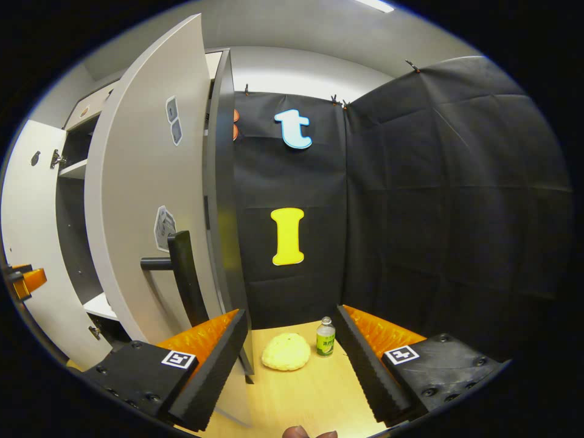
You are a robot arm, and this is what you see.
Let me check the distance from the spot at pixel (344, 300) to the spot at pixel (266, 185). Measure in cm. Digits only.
94
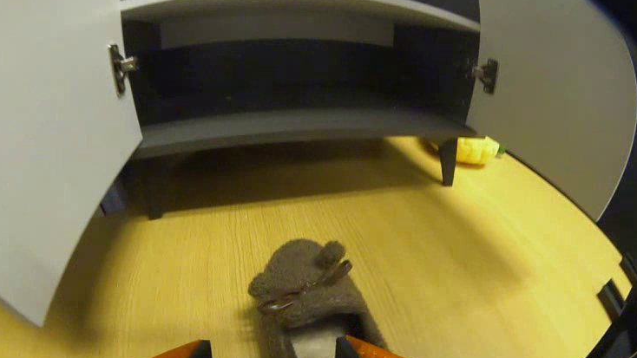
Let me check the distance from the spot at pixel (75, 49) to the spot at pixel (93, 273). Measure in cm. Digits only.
29
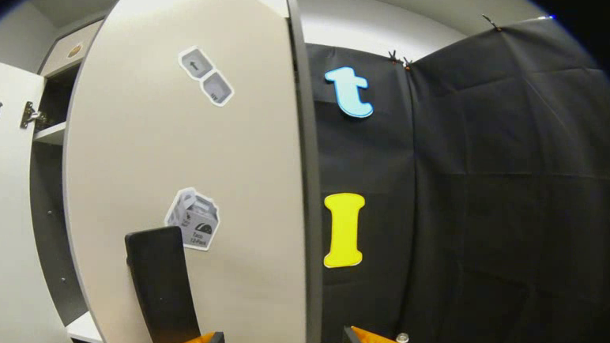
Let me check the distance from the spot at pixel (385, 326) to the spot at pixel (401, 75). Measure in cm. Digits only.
144
